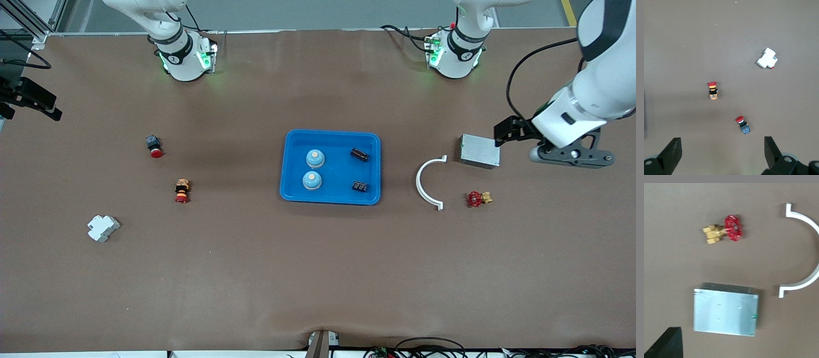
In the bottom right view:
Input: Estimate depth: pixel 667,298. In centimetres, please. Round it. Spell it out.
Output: sixty-one centimetres
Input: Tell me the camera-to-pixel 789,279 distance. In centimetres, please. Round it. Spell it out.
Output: fifty-five centimetres
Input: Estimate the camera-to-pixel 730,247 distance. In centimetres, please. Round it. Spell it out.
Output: fifty-five centimetres
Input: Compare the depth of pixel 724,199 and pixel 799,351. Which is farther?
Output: pixel 799,351
